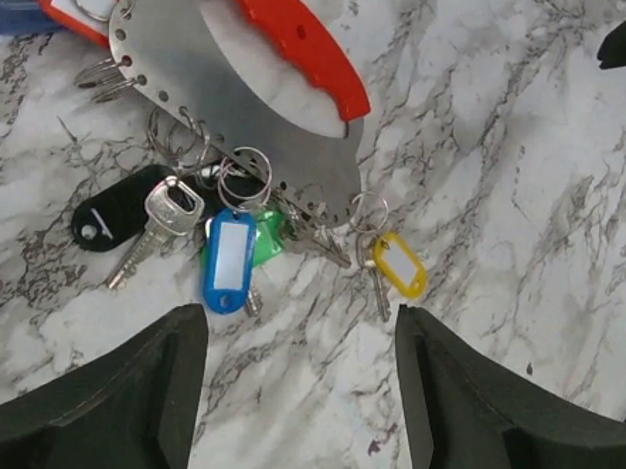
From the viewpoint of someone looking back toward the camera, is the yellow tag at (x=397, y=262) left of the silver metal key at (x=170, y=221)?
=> yes
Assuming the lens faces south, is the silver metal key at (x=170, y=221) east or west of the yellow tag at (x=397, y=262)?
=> east
